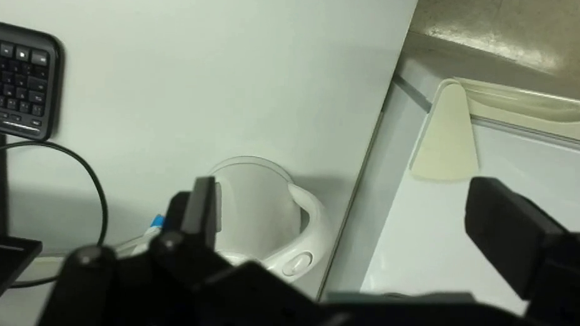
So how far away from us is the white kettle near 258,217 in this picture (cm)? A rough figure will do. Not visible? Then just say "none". 57 centimetres.
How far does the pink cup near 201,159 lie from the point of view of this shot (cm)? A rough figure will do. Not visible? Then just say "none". none
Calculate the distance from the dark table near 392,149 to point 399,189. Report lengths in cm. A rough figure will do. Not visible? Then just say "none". none
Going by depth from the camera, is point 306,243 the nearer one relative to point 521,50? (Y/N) Y.
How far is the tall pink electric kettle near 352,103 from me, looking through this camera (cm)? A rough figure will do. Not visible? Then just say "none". none
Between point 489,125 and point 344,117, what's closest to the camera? Point 489,125.
